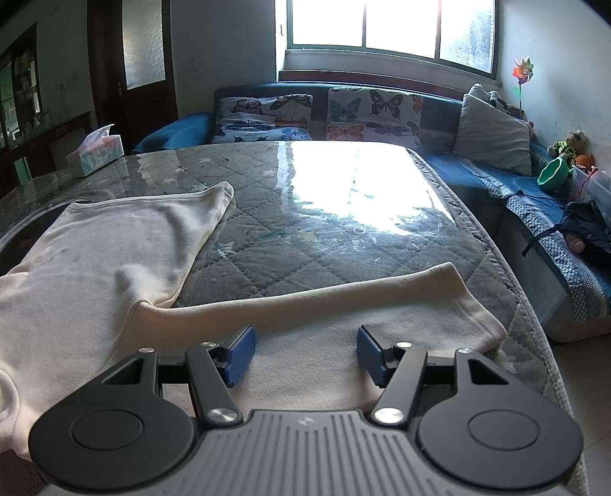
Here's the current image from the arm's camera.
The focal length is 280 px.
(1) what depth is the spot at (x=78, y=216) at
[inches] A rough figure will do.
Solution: 12 inches
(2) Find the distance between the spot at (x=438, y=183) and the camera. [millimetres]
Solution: 373 millimetres
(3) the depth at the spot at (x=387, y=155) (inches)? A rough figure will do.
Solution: 18 inches
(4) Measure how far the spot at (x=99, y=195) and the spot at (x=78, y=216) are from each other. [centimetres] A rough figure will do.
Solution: 7 centimetres
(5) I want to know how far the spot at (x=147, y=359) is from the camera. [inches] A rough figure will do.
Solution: 3 inches
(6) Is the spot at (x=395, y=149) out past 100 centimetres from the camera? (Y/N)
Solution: N
